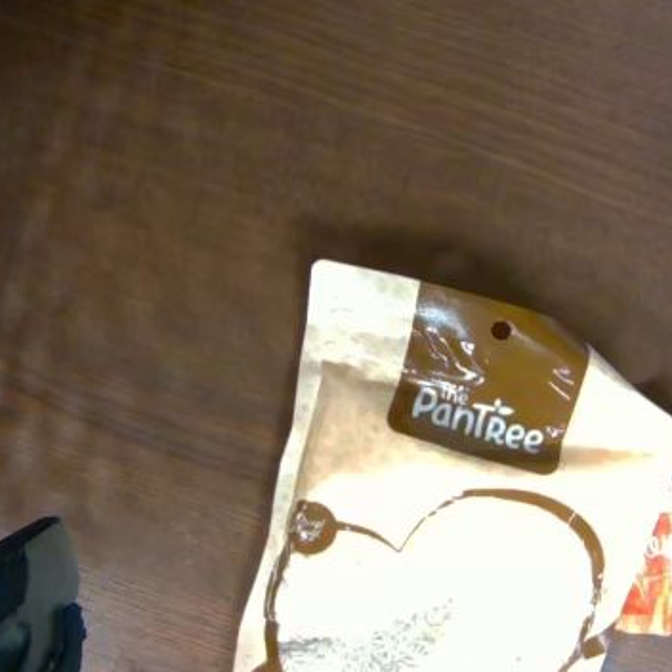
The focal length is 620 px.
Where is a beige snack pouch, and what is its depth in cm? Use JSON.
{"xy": [470, 497], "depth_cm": 24.6}
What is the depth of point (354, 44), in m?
0.28
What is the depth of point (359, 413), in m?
0.26
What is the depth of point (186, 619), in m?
0.27
